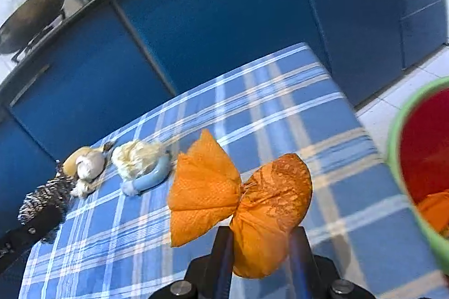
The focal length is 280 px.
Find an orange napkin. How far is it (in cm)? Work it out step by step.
Pixel: (207, 193)
Opposite edges: (170, 188), (298, 223)
Size in pixels = sqrt((298 - 170)**2 + (223 - 188)**2) = 133 px
Actual size ~ 6.0 cm
Depth = focal length * actual size / size in pixels = 280 * 6.0 / 133 = 12.6 cm
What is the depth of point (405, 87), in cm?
103.9
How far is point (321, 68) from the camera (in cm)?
35.2
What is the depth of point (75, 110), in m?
0.576
